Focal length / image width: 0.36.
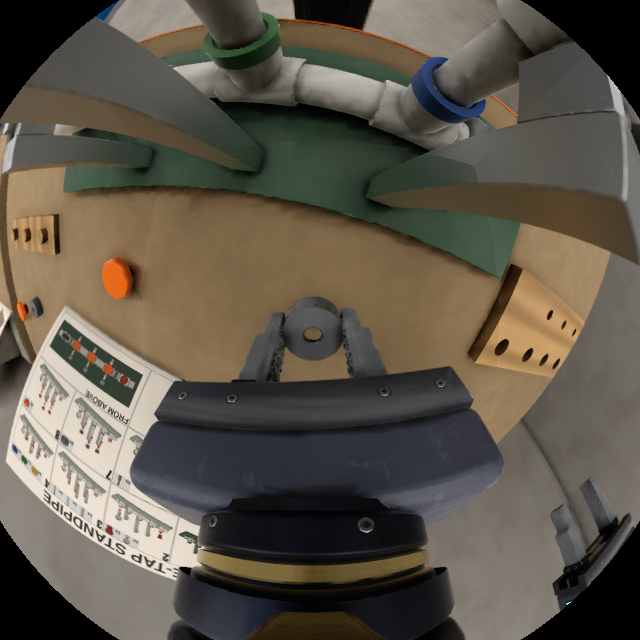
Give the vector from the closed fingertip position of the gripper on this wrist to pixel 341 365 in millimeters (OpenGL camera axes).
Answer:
(29, -51, -93)

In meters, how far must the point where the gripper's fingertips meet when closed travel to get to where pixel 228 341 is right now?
0.12

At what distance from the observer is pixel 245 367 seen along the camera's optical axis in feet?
0.34

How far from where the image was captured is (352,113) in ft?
0.35

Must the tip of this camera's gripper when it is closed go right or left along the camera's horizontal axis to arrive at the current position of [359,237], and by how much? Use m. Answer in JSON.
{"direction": "right", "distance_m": 0.040}

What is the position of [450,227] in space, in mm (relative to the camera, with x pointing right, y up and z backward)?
(116, 82, -168)

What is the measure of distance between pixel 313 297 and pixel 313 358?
0.04m

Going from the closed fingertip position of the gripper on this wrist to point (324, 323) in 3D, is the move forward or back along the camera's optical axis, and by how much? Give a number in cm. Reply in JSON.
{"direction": "back", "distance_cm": 2.0}

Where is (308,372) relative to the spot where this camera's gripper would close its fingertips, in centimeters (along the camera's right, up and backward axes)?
(-0.9, -6.0, -9.7)

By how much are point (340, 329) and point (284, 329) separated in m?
0.04

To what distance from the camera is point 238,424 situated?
0.198 ft

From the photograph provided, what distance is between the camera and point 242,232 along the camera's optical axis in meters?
0.19

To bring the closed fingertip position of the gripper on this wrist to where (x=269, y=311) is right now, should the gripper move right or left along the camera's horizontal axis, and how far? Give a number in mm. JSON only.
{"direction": "left", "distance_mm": 45}

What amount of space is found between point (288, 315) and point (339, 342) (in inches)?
1.50

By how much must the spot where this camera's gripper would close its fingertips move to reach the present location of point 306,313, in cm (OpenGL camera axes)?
(-0.3, 0.6, 2.4)

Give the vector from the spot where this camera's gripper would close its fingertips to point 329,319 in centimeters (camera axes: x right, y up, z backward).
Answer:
(1.1, 0.2, 2.1)

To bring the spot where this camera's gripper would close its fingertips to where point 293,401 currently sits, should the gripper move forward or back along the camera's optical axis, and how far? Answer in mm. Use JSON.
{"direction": "back", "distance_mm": 96}

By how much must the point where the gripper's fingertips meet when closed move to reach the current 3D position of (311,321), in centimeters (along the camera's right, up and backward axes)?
(0.0, 0.1, 2.1)

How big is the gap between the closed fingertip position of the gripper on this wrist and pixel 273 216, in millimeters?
99

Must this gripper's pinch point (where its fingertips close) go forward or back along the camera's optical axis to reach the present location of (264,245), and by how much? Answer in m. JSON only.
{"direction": "forward", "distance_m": 0.029}
